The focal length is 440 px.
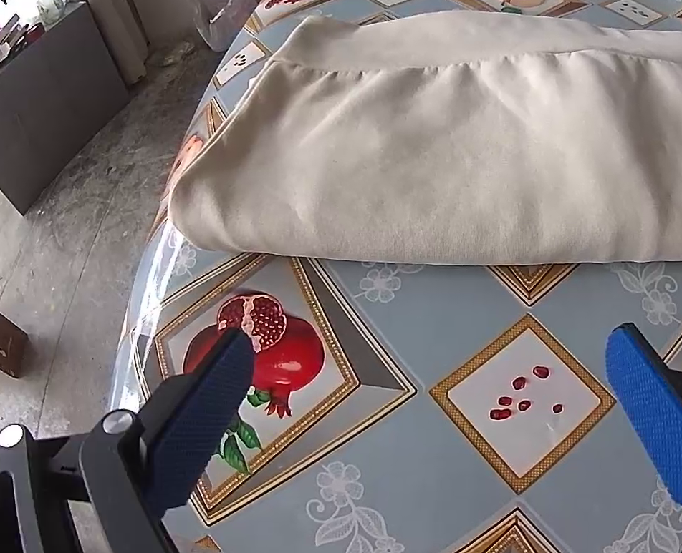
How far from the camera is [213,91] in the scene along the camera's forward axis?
1.365 feet

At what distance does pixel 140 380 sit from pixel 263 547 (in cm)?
12.2

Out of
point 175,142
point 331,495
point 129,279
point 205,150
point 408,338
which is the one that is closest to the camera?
point 331,495

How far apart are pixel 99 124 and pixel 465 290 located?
1.457m

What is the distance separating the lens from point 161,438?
0.243 ft

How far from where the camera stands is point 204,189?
0.261 meters

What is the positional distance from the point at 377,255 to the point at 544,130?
0.128m

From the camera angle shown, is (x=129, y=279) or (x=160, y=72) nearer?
(x=129, y=279)

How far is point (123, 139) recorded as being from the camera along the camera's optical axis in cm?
121.7

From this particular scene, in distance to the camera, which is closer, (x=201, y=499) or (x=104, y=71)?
(x=201, y=499)

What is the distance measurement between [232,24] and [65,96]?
62.3cm

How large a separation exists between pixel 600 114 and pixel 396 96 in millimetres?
141

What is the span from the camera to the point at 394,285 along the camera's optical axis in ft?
0.814

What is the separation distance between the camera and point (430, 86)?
0.950 feet

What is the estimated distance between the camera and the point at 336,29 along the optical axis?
36.5 centimetres

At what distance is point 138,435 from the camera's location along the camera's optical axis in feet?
0.243

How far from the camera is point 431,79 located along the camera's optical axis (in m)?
0.293

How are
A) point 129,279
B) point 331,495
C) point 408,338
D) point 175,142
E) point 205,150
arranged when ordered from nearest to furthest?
point 331,495, point 408,338, point 205,150, point 129,279, point 175,142

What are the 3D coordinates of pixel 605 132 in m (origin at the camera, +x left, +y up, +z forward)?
(-0.152, 0.081, 0.211)

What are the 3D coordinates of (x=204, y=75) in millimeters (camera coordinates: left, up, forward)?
(482, 641, 1312)

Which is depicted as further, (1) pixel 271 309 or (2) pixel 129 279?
(2) pixel 129 279

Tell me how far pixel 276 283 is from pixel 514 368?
144 millimetres

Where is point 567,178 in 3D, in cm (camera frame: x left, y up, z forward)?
(-12.2, 5.2, 21.2)
